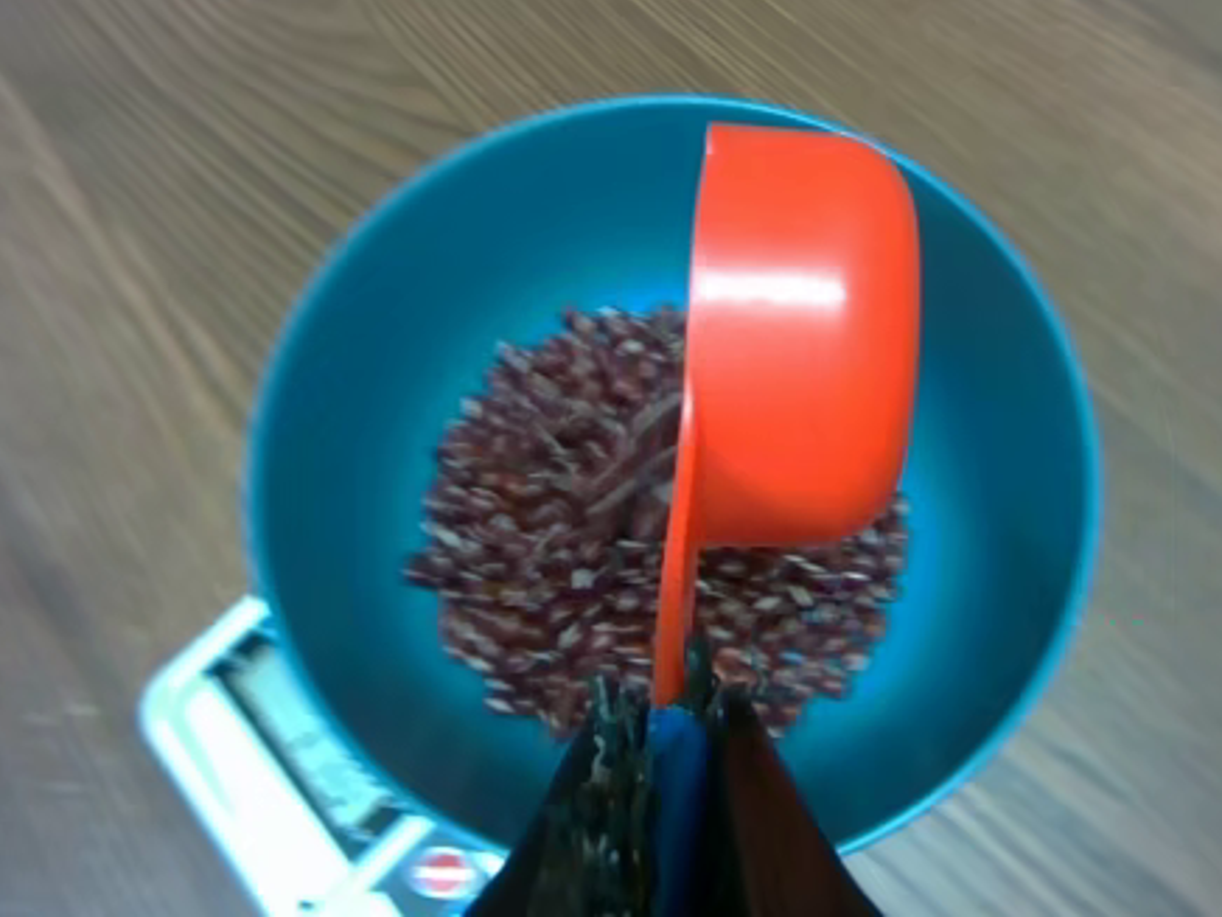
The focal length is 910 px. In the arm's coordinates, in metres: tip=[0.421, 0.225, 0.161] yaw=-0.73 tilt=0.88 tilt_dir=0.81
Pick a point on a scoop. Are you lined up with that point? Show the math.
Scoop: pixel (802, 267)
Spot straight below the gripper: (675, 804)
Offset right in the picture ≈ 0.012 m
Offset up in the picture ≈ 0.055 m
Picture right, in the arm's axes = (cos(yaw), sin(yaw)) = (cos(-0.73), sin(-0.73)) = (0.745, -0.667)
Picture up, in the arm's axes = (-sin(yaw), cos(yaw)) = (0.667, 0.745)
Move = offset right × picture right + offset up × picture up = 0.012 × (0.745, -0.667) + 0.055 × (0.667, 0.745) = (0.046, 0.033) m
New position = tip + move = (0.421, 0.225) + (0.046, 0.033) = (0.467, 0.258) m
Length of the move = √(0.046² + 0.033²) = 0.057 m
Lined up (within 0.02 m)? 0.057 ≥ 0.02, so no
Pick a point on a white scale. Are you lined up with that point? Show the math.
White scale: pixel (329, 845)
Spot straight below the gripper: (675, 804)
Offset right in the picture ≈ -0.086 m
Offset up in the picture ≈ -0.012 m
Picture right, in the arm's axes = (cos(yaw), sin(yaw)) = (cos(-0.73), sin(-0.73)) = (0.745, -0.667)
Picture up, in the arm's axes = (-sin(yaw), cos(yaw)) = (0.667, 0.745)
Move = offset right × picture right + offset up × picture up = -0.086 × (0.745, -0.667) + (-0.012) × (0.667, 0.745) = (-0.072, 0.048) m
New position = tip + move = (0.421, 0.225) + (-0.072, 0.048) = (0.349, 0.273) m
Length of the move = √((-0.072)² + 0.048²) = 0.087 m
Lined up (within 0.02 m)? 0.087 ≥ 0.02, so no
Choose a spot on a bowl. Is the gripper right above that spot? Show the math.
Bowl: pixel (533, 228)
Spot straight below the gripper: (675, 804)
Offset right in the picture ≈ -0.041 m
Offset up in the picture ≈ 0.131 m
Picture right, in the arm's axes = (cos(yaw), sin(yaw)) = (cos(-0.73), sin(-0.73)) = (0.745, -0.667)
Picture up, in the arm's axes = (-sin(yaw), cos(yaw)) = (0.667, 0.745)
Move = offset right × picture right + offset up × picture up = -0.041 × (0.745, -0.667) + 0.131 × (0.667, 0.745) = (0.057, 0.125) m
New position = tip + move = (0.421, 0.225) + (0.057, 0.125) = (0.478, 0.350) m
Length of the move = √(0.057² + 0.125²) = 0.137 m
Lined up (within 0.02 m)? 0.137 ≥ 0.02, so no
